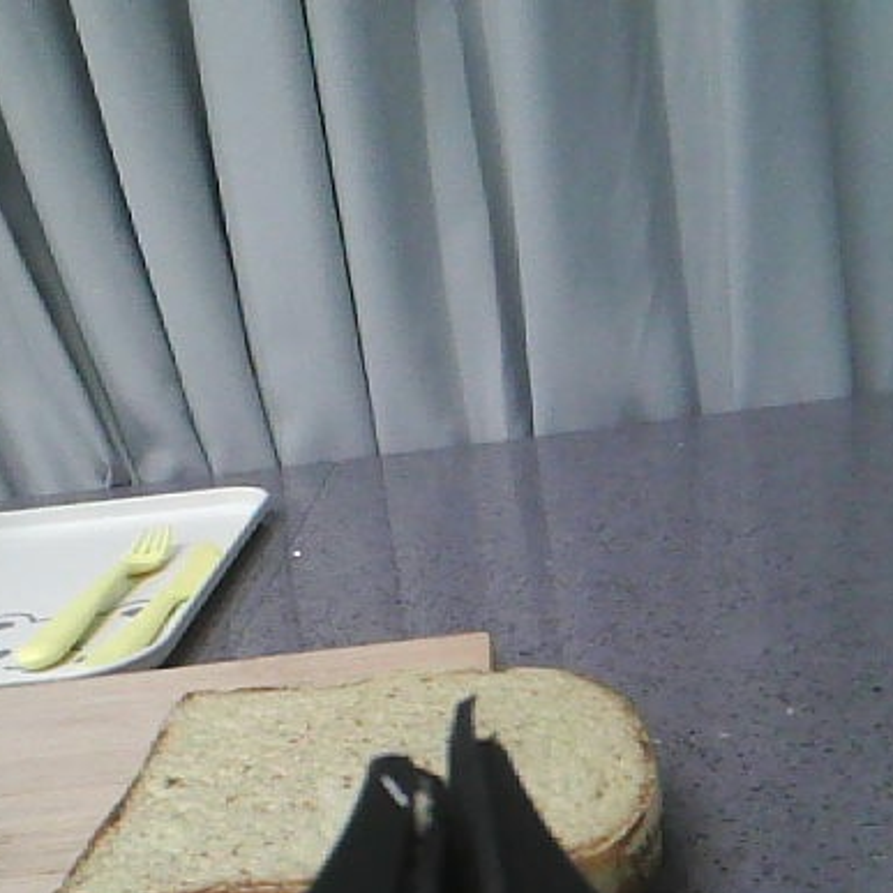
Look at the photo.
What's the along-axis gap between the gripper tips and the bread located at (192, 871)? 4.7 inches
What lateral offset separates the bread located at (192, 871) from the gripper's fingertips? 2.2 inches left
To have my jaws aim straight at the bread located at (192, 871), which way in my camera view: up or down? down
